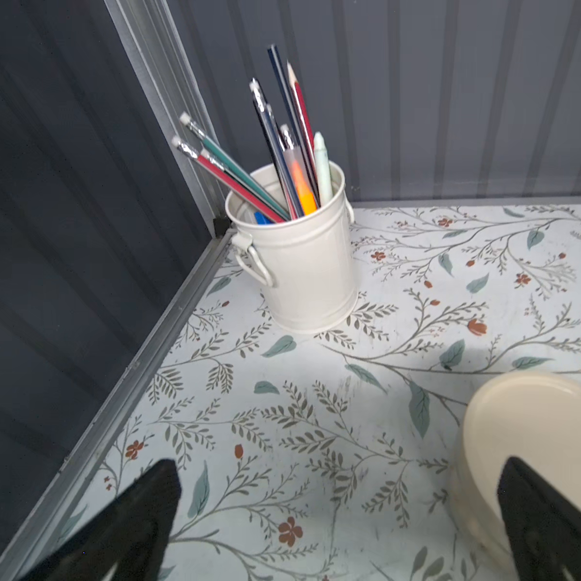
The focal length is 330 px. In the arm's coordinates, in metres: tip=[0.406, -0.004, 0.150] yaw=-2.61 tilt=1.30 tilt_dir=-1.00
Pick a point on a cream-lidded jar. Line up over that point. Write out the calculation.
Cream-lidded jar: at (561, 453)
Where the gripper would land: (369, 567)
Gap right in the image ≈ 0.092 m
Gap up in the image ≈ 0.024 m
Image right, in the arm's axes = (cos(yaw), sin(yaw)) = (cos(-2.61), sin(-2.61)) = (-0.862, -0.507)
Image up, in the arm's axes = (-sin(yaw), cos(yaw)) = (0.507, -0.862)
Move = gap right × image right + gap up × image up = 0.092 × (-0.862, -0.507) + 0.024 × (0.507, -0.862) = (-0.067, -0.067) m
Target = tip + move = (0.406, -0.004) + (-0.067, -0.067) = (0.339, -0.071) m
Distance to move = √((-0.067)² + (-0.067)²) = 0.095 m
Lined up before moving (within 0.02 m)? 0.095 ≥ 0.02, so no
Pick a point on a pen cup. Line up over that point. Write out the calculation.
Pen cup: at (300, 272)
Where the gripper would land: (369, 567)
Gap right in the image ≈ -0.036 m
Gap up in the image ≈ 0.157 m
Image right, in the arm's axes = (cos(yaw), sin(yaw)) = (cos(-2.61), sin(-2.61)) = (-0.862, -0.507)
Image up, in the arm's axes = (-sin(yaw), cos(yaw)) = (0.507, -0.862)
Move = gap right × image right + gap up × image up = -0.036 × (-0.862, -0.507) + 0.157 × (0.507, -0.862) = (0.111, -0.117) m
Target = tip + move = (0.406, -0.004) + (0.111, -0.117) = (0.517, -0.121) m
Distance to move = √(0.111² + (-0.117)²) = 0.161 m
Lined up before moving (within 0.02 m)? 0.161 ≥ 0.02, so no
